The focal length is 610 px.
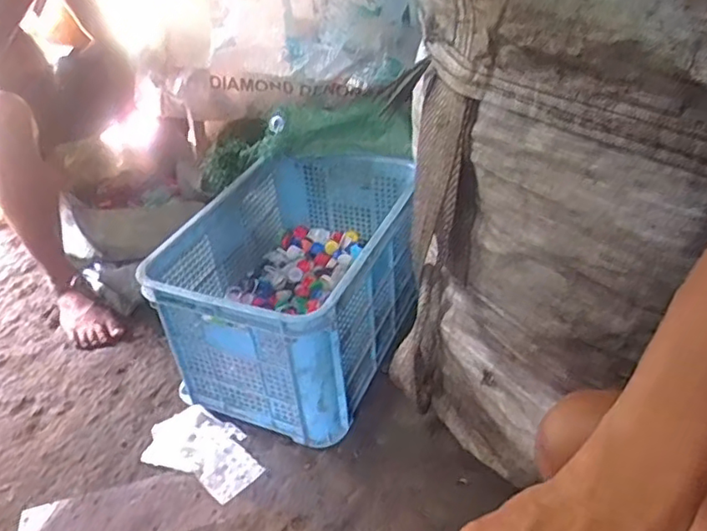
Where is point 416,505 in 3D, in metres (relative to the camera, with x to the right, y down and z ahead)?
(0.099, 0.383, 0.985)

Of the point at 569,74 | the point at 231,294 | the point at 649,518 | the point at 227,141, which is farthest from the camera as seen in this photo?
the point at 227,141

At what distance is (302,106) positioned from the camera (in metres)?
1.30

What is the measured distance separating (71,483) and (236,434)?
0.944ft

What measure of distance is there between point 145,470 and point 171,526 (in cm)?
12.5

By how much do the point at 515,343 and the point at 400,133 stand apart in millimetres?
592

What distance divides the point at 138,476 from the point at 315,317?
1.467 ft

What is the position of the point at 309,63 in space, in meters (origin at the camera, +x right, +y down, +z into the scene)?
(-0.091, -0.413, 1.229)

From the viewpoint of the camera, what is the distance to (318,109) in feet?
4.22

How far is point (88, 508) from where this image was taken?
99.4 centimetres

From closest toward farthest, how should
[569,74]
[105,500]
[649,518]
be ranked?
[649,518] → [569,74] → [105,500]

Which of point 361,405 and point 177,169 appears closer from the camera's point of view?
point 361,405

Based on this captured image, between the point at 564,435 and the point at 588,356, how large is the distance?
18.6cm

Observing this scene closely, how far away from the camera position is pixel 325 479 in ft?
3.37

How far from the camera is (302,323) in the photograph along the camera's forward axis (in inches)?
35.56

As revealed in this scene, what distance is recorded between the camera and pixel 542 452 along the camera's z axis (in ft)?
1.73

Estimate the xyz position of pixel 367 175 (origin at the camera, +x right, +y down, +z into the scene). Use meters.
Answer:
(0.029, -0.192, 1.296)

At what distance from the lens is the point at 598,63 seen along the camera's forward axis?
508 millimetres

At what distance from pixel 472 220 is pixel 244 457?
60.0 centimetres

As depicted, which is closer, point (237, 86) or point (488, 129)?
point (488, 129)

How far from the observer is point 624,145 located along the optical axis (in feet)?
1.75

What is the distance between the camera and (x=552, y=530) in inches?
11.94

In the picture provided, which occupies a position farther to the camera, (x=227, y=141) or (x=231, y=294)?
(x=227, y=141)
